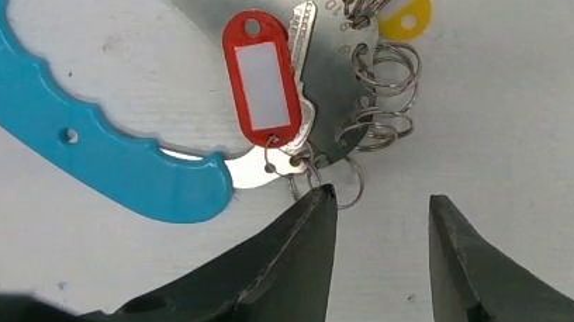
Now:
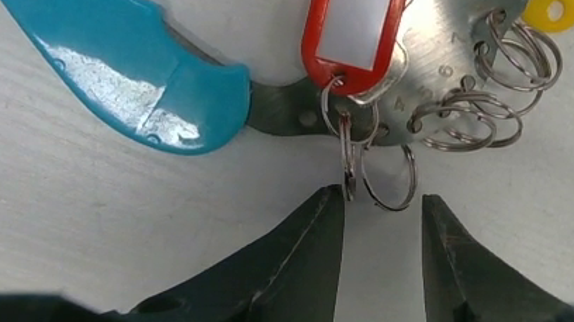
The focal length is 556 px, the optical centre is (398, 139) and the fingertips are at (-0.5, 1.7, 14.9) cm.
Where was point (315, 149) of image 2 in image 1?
[287, 184]
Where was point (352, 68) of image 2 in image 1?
[277, 128]
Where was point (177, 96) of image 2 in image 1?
[186, 187]
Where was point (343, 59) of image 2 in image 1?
[270, 124]
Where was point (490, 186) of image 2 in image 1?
[424, 160]
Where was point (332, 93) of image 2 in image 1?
[273, 148]
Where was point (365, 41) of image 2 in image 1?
[278, 107]
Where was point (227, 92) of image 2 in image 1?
[213, 172]
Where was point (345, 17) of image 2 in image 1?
[260, 98]
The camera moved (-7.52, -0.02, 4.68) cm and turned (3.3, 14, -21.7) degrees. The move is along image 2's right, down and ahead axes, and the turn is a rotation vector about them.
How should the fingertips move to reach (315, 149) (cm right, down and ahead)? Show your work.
Same point in image 1: (287, 184)
Lens distortion: small
Corrected for the turn = (287, 184) rotated by (-3.3, -14, 21.7) degrees = (121, 146)
Disparity in x = 121 - 315 = -194 px
Pixels from centre = 121 - 398 = -277 px
Depth = (focal length * move right - pixels from centre * move ahead) / disparity = (556 * (-7.52) - (-277) * 4.68) / (-194) = (-4181.12 - (-1296.36)) / (-194) = -2884.76 / (-194) = 14.9 cm
Right of the camera = (x - centre x) * depth / focal length = (315 - 398) * 14.9 / 556 = -2.2 cm
Down from the camera = (y - centre y) * depth / focal length = (149 - 139) * 14.9 / 556 = 0.3 cm
Offset = (right, down, depth) - fingertips = (-2.2, 0.3, 14.9) - (-0.5, 1.7, 14.9) = (-1.7, -1.4, 0.0) cm
Between the fingers? maybe
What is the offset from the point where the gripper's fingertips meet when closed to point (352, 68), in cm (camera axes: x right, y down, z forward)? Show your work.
Same point in image 1: (277, 128)
Lens distortion: small
Corrected for the turn = (277, 128) rotated by (-3.3, -14, 21.7) degrees = (135, 85)
Disparity in x = 135 - 352 = -217 px
Pixels from centre = 135 - 398 = -263 px
Depth = (focal length * move right - pixels from centre * move ahead) / disparity = (556 * (-7.52) - (-263) * 4.68) / (-217) = (-4181.12 - (-1230.84)) / (-217) = -2950.28 / (-217) = 13.6 cm
Right of the camera = (x - centre x) * depth / focal length = (352 - 398) * 13.6 / 556 = -1.1 cm
Down from the camera = (y - centre y) * depth / focal length = (68 - 139) * 13.6 / 556 = -1.7 cm
Offset = (right, down, depth) - fingertips = (-1.1, -1.7, 13.6) - (-0.5, 1.7, 14.9) = (-0.6, -3.4, -1.3) cm
Between the fingers? no
